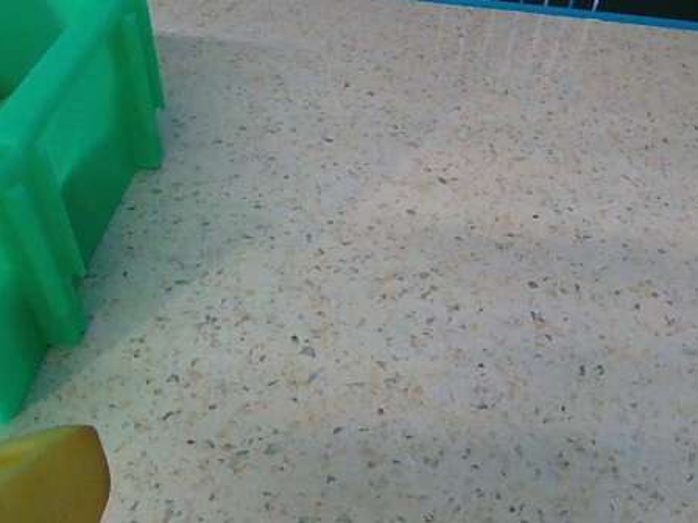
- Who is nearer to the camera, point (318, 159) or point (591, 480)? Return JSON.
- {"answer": "point (591, 480)"}
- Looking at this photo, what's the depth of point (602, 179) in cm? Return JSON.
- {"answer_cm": 27.9}
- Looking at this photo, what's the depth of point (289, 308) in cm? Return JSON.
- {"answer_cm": 22.0}
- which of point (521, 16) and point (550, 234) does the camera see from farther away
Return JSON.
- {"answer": "point (521, 16)"}
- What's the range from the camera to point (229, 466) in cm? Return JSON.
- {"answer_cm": 18.1}
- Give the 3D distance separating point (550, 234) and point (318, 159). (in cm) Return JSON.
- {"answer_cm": 10.8}
